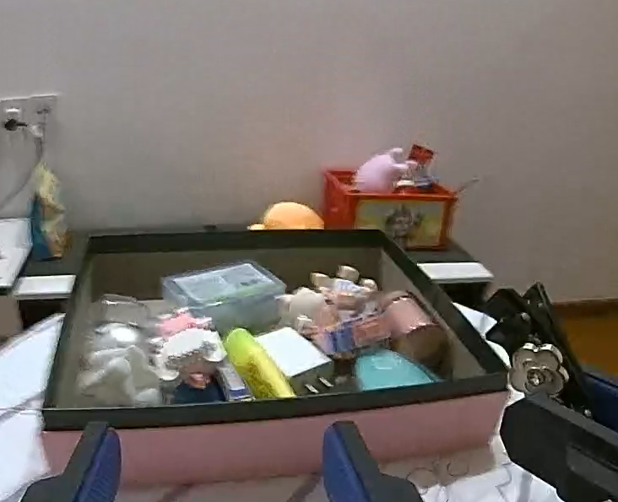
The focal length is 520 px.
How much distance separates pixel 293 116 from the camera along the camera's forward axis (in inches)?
54.95

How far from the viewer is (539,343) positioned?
0.125m

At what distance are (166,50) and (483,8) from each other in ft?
3.093

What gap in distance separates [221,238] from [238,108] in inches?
37.93

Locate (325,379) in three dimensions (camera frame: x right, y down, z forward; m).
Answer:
(0.012, 0.087, 0.347)

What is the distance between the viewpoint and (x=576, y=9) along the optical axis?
1486 millimetres

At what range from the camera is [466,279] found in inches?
50.41

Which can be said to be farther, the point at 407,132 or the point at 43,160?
the point at 407,132

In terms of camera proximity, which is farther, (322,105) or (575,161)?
(575,161)

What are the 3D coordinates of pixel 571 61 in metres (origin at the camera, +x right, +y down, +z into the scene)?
(0.930, -0.661, 1.556)

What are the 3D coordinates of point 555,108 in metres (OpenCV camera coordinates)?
(0.860, -0.496, 1.607)

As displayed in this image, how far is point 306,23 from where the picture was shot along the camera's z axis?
1302 millimetres

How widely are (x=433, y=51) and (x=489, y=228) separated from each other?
626 millimetres

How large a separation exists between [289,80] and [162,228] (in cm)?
54.0

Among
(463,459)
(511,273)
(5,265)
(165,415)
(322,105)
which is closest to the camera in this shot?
(165,415)

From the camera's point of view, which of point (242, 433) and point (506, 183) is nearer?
point (242, 433)

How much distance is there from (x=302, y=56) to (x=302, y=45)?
0.107 ft

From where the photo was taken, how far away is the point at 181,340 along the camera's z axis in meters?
0.313

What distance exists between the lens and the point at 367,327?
1.152ft

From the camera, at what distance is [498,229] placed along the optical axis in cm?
173.0

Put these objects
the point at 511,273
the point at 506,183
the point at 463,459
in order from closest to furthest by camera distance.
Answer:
1. the point at 463,459
2. the point at 506,183
3. the point at 511,273

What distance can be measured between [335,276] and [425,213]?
3.065 ft

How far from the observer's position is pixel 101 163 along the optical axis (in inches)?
51.17
